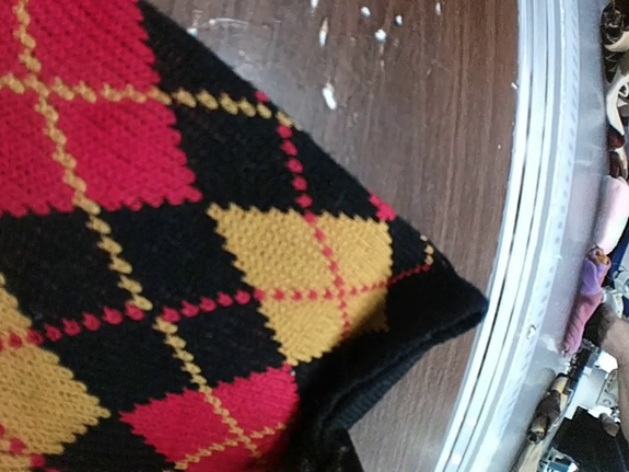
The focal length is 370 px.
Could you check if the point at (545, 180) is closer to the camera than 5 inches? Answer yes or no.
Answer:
No
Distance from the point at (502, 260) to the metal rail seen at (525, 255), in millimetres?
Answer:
Around 38 millimetres
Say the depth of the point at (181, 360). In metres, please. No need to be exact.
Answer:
Around 0.06 metres
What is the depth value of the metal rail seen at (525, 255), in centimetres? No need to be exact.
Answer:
Around 19 centimetres
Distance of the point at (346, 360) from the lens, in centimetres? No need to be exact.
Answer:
Around 8 centimetres
